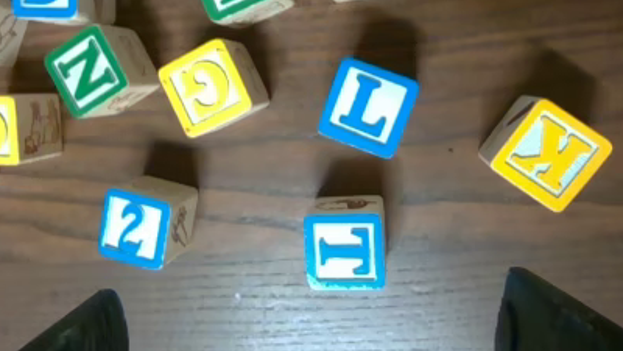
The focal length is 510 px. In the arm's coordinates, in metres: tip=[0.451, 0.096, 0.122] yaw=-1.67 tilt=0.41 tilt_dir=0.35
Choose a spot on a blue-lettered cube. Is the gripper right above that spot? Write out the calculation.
Blue-lettered cube: at (371, 97)
Where the gripper would land: (348, 217)
Offset right in the picture ≈ 0.009 m
Offset up in the picture ≈ 0.045 m
Picture right, in the arm's axes = (cos(yaw), sin(yaw)) = (cos(-1.67), sin(-1.67)) = (-0.099, -0.995)
Picture up, in the arm's axes = (-sin(yaw), cos(yaw)) = (0.995, -0.099)
Move = offset right × picture right + offset up × picture up = 0.009 × (-0.099, -0.995) + 0.045 × (0.995, -0.099) = (0.044, -0.013) m
Goal = tip + move = (0.451, 0.096) + (0.044, -0.013) = (0.495, 0.083) m
Distance to move = √(0.044² + (-0.013)²) = 0.046 m
Lined up (within 0.02 m)? 0.046 ≥ 0.02, so no
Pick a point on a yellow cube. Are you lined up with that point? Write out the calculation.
Yellow cube: at (212, 81)
Where the gripper would land: (348, 217)
Offset right in the picture ≈ -0.052 m
Offset up in the picture ≈ 0.051 m
Picture right, in the arm's axes = (cos(yaw), sin(yaw)) = (cos(-1.67), sin(-1.67)) = (-0.099, -0.995)
Picture up, in the arm's axes = (-sin(yaw), cos(yaw)) = (0.995, -0.099)
Move = offset right × picture right + offset up × picture up = -0.052 × (-0.099, -0.995) + 0.051 × (0.995, -0.099) = (0.056, 0.047) m
Goal = tip + move = (0.451, 0.096) + (0.056, 0.047) = (0.507, 0.143) m
Distance to move = √(0.056² + 0.047²) = 0.073 m
Lined up (within 0.02 m)? 0.073 ≥ 0.02, so no
